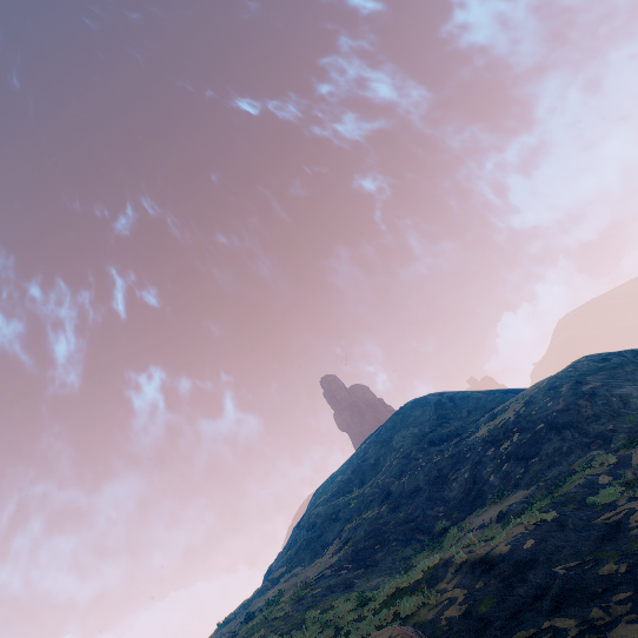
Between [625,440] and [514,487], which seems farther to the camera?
[514,487]

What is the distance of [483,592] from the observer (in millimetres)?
11430

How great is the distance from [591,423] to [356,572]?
1610 cm

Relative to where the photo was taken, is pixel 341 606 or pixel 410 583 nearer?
pixel 410 583

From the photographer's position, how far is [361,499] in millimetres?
33426

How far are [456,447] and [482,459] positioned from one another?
197 inches

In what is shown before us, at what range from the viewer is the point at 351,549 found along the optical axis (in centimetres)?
2541

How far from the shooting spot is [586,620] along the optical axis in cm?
896

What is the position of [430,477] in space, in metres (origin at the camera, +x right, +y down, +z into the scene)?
(8.58, 12.34, 28.79)

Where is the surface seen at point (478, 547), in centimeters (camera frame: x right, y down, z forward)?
(619, 896, 1445)

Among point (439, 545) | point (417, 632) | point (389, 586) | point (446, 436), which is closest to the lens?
point (417, 632)

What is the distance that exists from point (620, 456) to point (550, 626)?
11.5 metres

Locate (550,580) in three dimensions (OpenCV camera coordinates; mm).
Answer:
(6705, 7642, 10792)

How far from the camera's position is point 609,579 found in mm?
9957

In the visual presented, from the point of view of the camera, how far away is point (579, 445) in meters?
20.5

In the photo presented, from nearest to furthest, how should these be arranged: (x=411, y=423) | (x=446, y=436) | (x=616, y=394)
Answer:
(x=616, y=394), (x=446, y=436), (x=411, y=423)

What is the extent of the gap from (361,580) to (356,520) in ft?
34.0

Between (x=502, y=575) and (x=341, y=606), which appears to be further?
(x=341, y=606)

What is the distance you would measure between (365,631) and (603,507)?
961cm

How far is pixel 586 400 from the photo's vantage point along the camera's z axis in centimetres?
2372

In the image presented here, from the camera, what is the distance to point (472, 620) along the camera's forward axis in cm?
1050

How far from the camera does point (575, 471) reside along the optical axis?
1862 centimetres

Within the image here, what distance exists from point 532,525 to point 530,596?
12.1 feet
